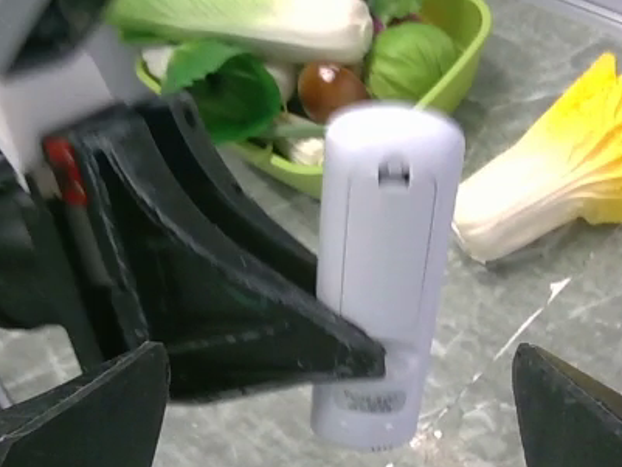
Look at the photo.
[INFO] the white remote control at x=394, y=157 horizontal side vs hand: right
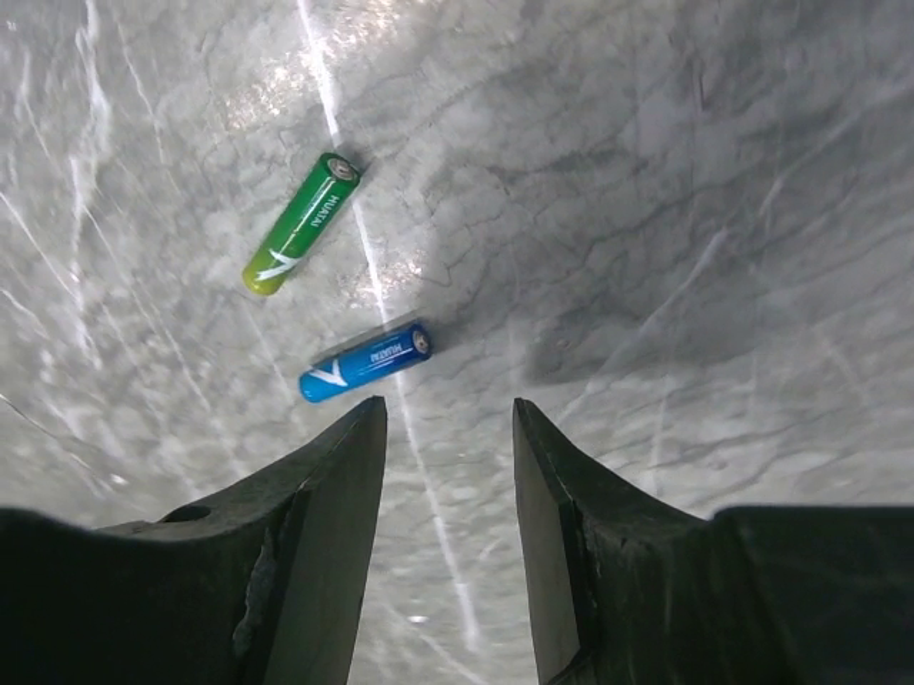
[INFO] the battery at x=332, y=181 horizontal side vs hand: left
